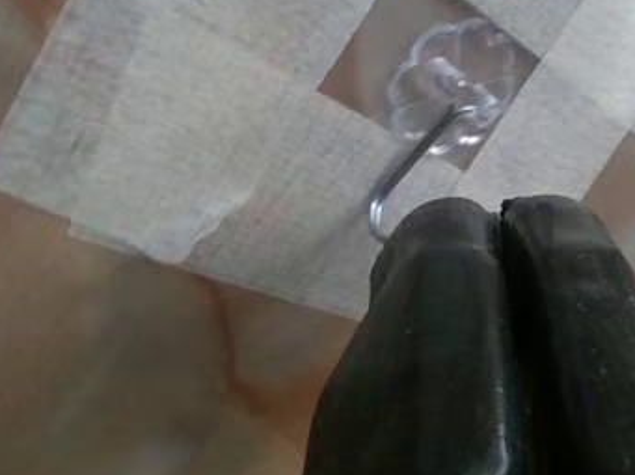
| distance camera to the surface at (79, 410) | 11.6cm. |
| the surface at (107, 291) to the surface at (377, 107) straight line | 4.4cm. |
| extra camera distance the surface at (107, 291) compared to the surface at (632, 364) | 4.6cm. |
| farthest of the surface at (216, 110) and the surface at (535, 120) | The surface at (535, 120). |
| the surface at (527, 32) depth | 10.9cm. |
